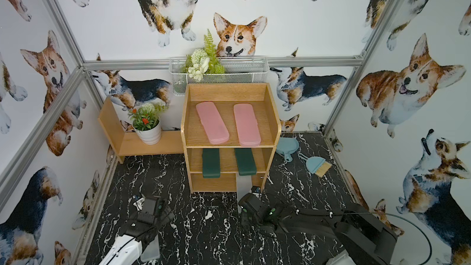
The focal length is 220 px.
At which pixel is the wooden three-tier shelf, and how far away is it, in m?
(266, 115), 0.862 m
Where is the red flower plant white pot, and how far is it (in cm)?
(146, 122), 99.4 cm
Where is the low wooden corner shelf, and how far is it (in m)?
(125, 143), 1.117 m
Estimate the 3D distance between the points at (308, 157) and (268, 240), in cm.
50.0
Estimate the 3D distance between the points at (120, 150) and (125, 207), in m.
0.284
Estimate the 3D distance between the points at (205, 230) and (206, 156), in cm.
29.7
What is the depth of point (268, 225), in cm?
65.3
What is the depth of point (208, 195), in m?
0.997
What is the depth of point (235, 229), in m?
0.899
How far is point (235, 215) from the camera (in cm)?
93.7
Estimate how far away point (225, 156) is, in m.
0.922
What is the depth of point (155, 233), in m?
0.633
